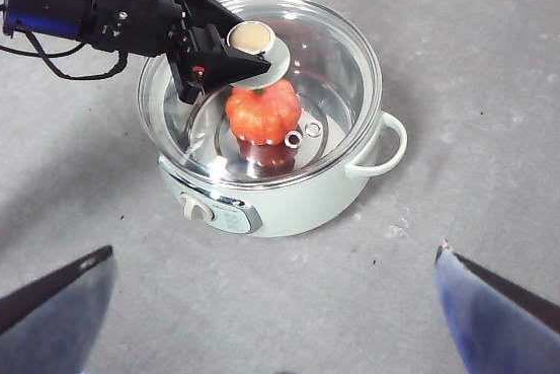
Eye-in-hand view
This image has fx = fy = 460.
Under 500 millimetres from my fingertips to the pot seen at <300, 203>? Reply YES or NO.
YES
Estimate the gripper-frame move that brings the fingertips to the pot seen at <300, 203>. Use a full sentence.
Measured from the fingertips in the gripper's own frame, the pot seen at <300, 203> lies 22 millimetres to the right, 114 millimetres down and 276 millimetres forward.
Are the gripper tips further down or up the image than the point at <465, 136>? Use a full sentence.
The gripper tips are further down in the image.
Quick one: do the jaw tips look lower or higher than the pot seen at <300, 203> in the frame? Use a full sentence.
In the frame, the jaw tips appear lower than the pot seen at <300, 203>.
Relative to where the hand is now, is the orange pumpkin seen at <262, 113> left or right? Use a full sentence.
Aligning the TCP with the orange pumpkin seen at <262, 113> requires a shift to the left.
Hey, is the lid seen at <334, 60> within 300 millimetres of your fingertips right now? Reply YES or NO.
NO
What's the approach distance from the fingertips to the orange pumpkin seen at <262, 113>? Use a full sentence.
The fingertips would come level with the orange pumpkin seen at <262, 113> after a forward move of 355 millimetres.
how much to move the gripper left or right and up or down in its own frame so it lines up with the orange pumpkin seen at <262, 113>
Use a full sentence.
The sideways and vertical offset from the gripper's axis to the orange pumpkin seen at <262, 113> is 14 millimetres to the left and 46 millimetres down.
